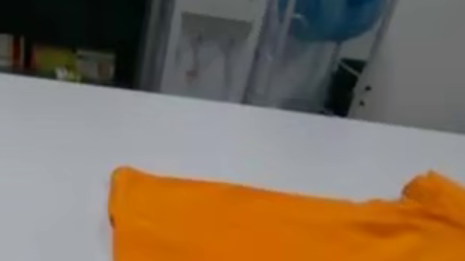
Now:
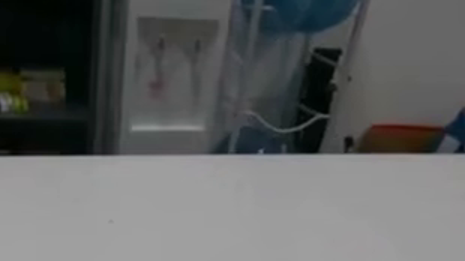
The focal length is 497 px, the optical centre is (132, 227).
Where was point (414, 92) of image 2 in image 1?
[435, 109]
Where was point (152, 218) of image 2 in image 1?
[152, 123]
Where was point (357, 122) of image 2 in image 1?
hidden
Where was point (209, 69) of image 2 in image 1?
[240, 64]
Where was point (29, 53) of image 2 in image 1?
[86, 35]
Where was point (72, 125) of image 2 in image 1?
hidden
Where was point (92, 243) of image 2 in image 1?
[112, 128]
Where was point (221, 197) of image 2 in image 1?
[201, 121]
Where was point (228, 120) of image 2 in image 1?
hidden
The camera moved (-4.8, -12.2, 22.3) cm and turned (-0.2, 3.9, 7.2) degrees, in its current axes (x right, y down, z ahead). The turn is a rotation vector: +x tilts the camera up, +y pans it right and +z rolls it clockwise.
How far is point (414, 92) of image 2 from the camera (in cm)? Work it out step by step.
Same point in image 1: (435, 109)
Lens distortion: small
Without the rotation = (435, 109) rotated by (0.2, -3.9, -7.2) degrees = (374, 78)
Parallax in x = 374 - 414 = -40 px
Pixels from centre = 374 - 132 = 242 px
Depth = (focal length * move right - pixels from centre * move ahead) / parallax = (497 * (-4.8) - 242 * 22.3) / (-40) = (-2385.6 - 5396.6) / (-40) = -7782.2 / (-40) = 194.6 cm
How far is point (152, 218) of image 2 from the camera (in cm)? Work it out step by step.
Same point in image 1: (152, 123)
Lens distortion: small
Without the rotation = (152, 123) rotated by (0.2, -3.9, -7.2) degrees = (105, 122)
Parallax in y = 122 - 218 = -96 px
Pixels from centre = 122 - 227 = -105 px
Depth = (focal length * move down - pixels from centre * move ahead) / parallax = (497 * (-12.2) - (-105) * 22.3) / (-96) = (-6063.4 - (-2341.5)) / (-96) = -3721.9 / (-96) = 38.8 cm
